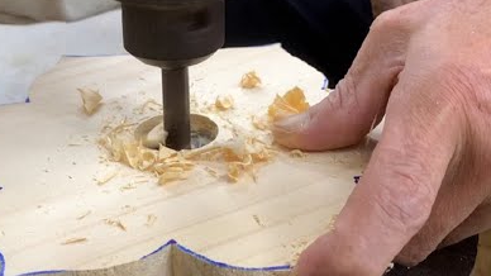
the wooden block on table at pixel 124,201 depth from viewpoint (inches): 19.6
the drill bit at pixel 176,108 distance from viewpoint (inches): 21.1
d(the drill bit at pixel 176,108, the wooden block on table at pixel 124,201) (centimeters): 6.2
